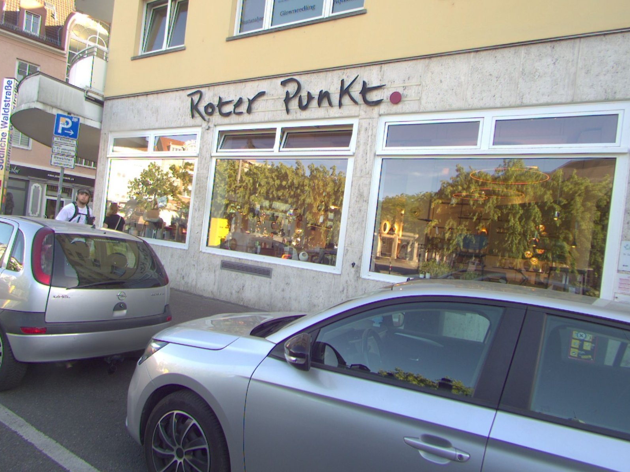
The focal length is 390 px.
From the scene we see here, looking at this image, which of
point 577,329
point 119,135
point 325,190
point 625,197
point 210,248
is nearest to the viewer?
point 577,329

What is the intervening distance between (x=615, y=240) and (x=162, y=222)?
834cm

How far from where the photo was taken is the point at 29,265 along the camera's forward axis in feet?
9.97

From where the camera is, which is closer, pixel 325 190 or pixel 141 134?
pixel 141 134

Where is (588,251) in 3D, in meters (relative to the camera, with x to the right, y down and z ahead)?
(5.34, 0.29, 7.95)

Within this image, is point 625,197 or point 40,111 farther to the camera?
point 40,111

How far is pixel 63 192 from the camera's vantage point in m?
25.5

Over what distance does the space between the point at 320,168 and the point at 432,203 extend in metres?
3.54

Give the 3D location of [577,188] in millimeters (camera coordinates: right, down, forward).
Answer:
(6605, -1151, 10259)

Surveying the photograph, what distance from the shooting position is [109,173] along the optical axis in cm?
977

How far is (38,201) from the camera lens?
23246 millimetres

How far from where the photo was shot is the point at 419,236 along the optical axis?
11.5 meters

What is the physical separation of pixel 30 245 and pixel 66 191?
26953 millimetres

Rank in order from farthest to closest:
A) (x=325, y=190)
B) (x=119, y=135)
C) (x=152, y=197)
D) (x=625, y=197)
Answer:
(x=325, y=190), (x=152, y=197), (x=119, y=135), (x=625, y=197)

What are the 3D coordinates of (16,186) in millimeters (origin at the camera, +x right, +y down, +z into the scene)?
(-18212, -2911, 22729)

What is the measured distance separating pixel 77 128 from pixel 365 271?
613 cm

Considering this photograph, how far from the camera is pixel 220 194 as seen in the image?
846 cm

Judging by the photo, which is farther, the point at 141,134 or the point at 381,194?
the point at 141,134

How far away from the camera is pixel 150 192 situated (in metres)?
11.1

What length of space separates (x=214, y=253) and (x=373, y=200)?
3.49 metres

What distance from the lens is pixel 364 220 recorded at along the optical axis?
6479 mm

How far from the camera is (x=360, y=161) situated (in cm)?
659

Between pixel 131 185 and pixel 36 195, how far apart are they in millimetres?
17466
